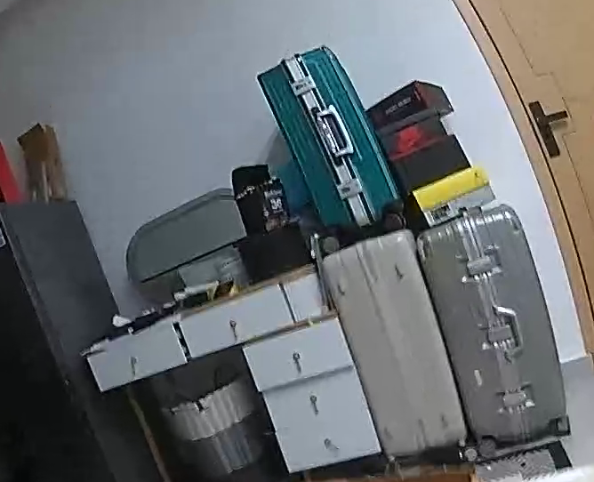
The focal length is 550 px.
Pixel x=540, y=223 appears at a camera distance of 2.34 m.
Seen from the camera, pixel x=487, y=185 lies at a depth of 1.96 m.
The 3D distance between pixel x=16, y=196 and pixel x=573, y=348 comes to 2.89 m.
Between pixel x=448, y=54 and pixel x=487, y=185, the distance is 0.82 m.
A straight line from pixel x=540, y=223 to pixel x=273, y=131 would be 1.29 m long.
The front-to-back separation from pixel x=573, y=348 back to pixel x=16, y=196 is 0.36 m.
